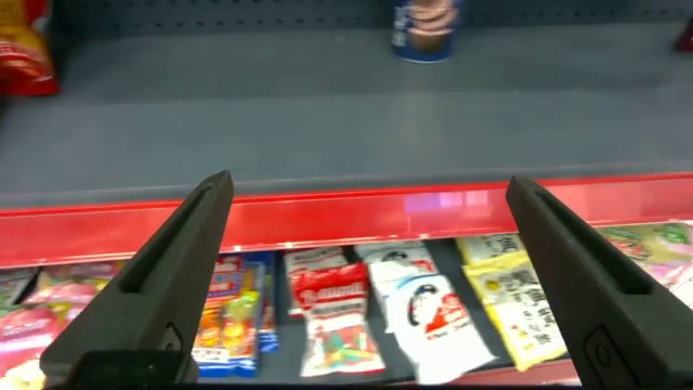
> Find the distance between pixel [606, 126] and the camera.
0.269 meters from the camera.
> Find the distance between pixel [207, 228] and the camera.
0.107 meters from the camera.
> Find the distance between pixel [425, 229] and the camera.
0.230 meters from the camera.
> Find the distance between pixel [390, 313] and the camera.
0.491 meters from the camera.
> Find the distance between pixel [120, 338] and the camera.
0.068 meters from the camera.
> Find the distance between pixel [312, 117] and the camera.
0.272 meters from the camera.
